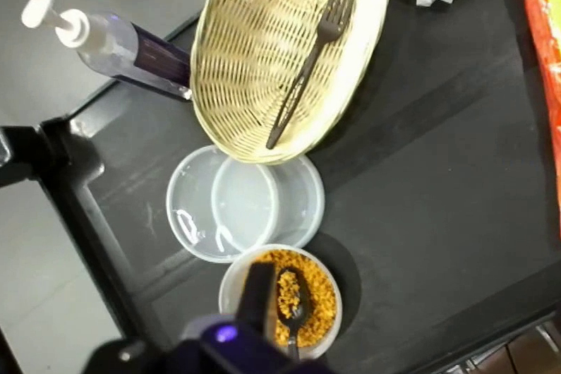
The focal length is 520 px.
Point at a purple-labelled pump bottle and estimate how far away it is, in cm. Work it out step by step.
Position in the image: (133, 53)
Opposite edges: (96, 71), (127, 20)
Apparent size = √((127 − 96)² + (71 − 20)²) = 60 px
Physical size ≈ 4.7 cm
Distance from the camera = focal length × physical size / apparent size = 520 × 4.7 / 60 = 40.7 cm
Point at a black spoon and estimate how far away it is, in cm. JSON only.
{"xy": [304, 304], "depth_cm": 49.8}
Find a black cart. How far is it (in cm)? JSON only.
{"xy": [437, 180], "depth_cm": 48.9}
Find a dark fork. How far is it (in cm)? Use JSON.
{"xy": [310, 67], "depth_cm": 48.4}
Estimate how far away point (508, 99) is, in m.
0.470
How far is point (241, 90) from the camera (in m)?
0.517
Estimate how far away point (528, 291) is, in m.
0.473
